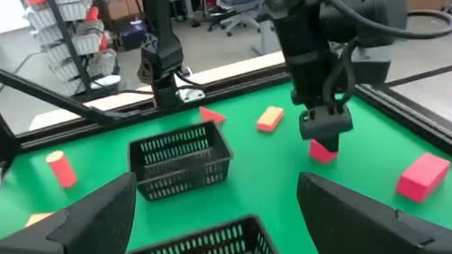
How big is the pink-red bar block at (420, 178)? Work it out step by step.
Real span: about 6.3 cm
Endpoints: (405, 196), (440, 157)
Apparent span = sqrt((440 - 405)^2 + (196 - 157)^2) = 52 px
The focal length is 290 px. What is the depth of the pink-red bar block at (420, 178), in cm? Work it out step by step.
Distance from the camera = focal length * real span / apparent span = 290 * 6.3 / 52 = 35.1 cm
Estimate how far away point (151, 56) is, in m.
0.564
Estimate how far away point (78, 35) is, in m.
2.382
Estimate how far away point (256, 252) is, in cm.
32.8
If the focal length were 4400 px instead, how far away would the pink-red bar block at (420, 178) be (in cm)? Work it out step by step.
Distance from the camera = focal length * real span / apparent span = 4400 * 6.3 / 52 = 533.1 cm
